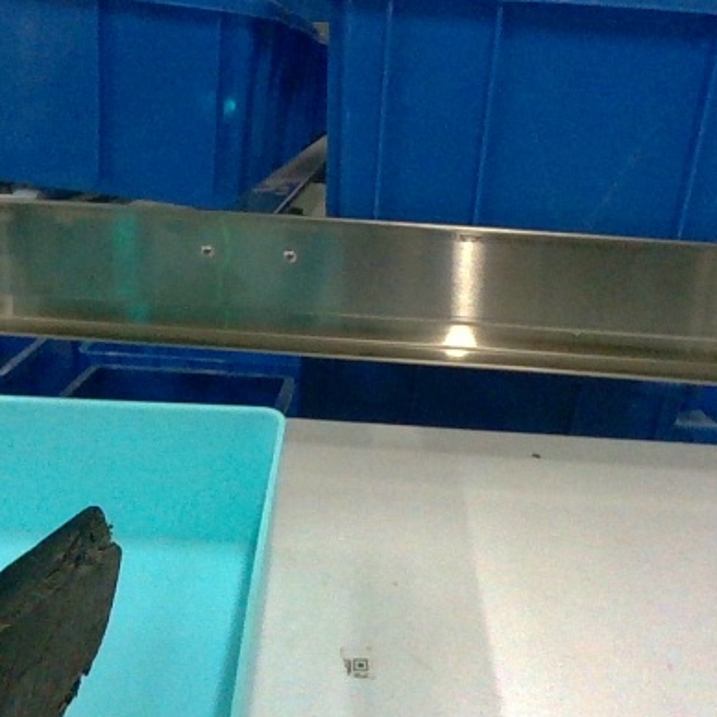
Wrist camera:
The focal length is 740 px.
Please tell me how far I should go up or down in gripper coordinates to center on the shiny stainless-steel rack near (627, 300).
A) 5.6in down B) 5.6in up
A
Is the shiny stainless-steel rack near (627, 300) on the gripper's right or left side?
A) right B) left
A
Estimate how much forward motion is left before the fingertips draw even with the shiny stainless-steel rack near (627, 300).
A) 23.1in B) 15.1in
B
